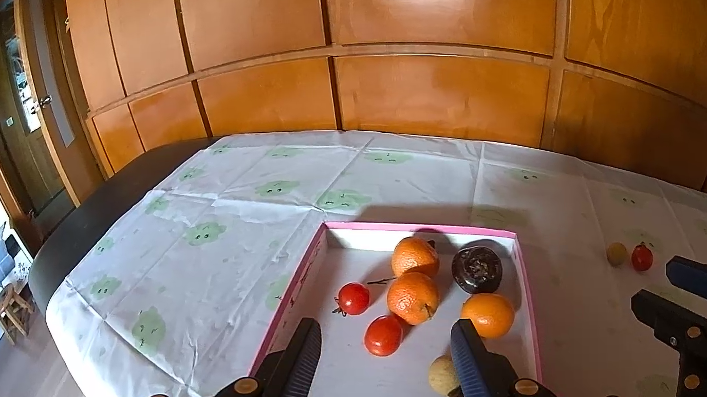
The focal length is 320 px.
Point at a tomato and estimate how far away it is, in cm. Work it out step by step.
Location: (385, 334)
Endpoints: (366, 348), (401, 324)
Span in the image = sqrt((401 - 366)^2 + (348 - 324)^2) = 42 px
Actual span ≈ 3.0 cm
Distance = focal length * actual span / span in the image = 320 * 3.0 / 42 = 22.9 cm
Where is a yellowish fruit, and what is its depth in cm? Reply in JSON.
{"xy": [442, 376], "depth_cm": 18.5}
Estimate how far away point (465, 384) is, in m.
0.093
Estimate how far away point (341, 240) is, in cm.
30.7
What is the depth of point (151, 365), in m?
0.214
